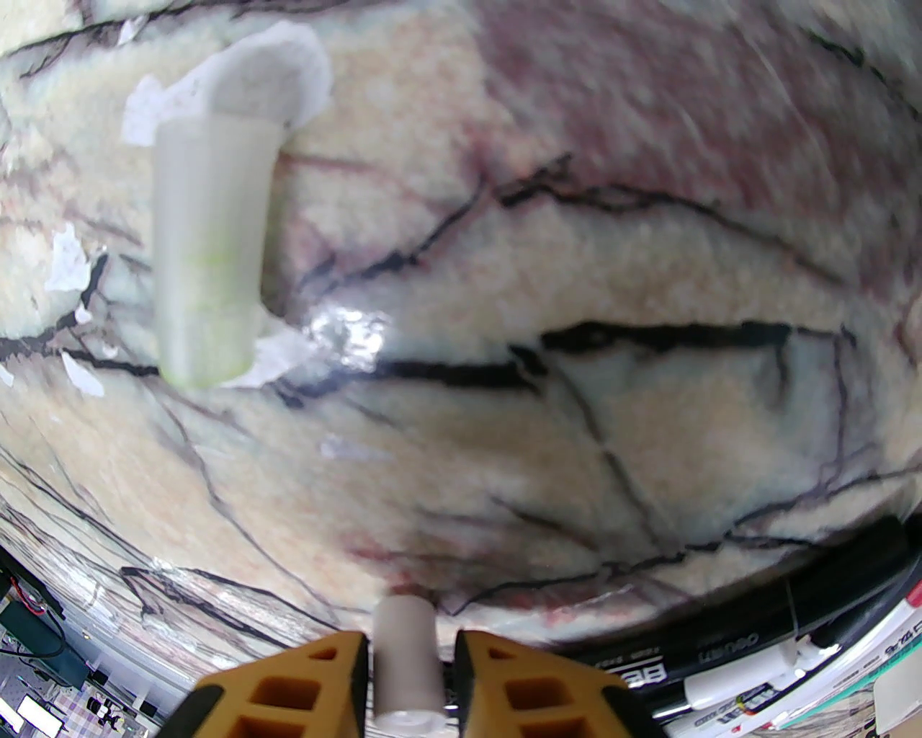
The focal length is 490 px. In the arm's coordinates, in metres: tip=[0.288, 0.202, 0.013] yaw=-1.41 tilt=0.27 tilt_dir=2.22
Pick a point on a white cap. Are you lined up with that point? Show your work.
White cap: at (405, 649)
Going straight down, the gripper lands at: (435, 580)
Offset right in the image ≈ -0.003 m
Offset up in the image ≈ -0.007 m
Image right, in the arm's axes = (cos(yaw), sin(yaw)) = (cos(-1.41), sin(-1.41)) = (0.160, -0.987)
Image up, in the arm's axes = (-sin(yaw), cos(yaw)) = (0.987, 0.160)
Move = offset right * image right + offset up * image up = -0.003 * (0.160, -0.987) + (-0.007) * (0.987, 0.160) = (-0.007, 0.002) m
Goal = tip + move = (0.288, 0.202) + (-0.007, 0.002) = (0.281, 0.204) m
Distance to move = sqrt((-0.007)^2 + 0.002^2) = 0.007 m
Lined up (within 0.02 m)? 0.007 < 0.02, so yes
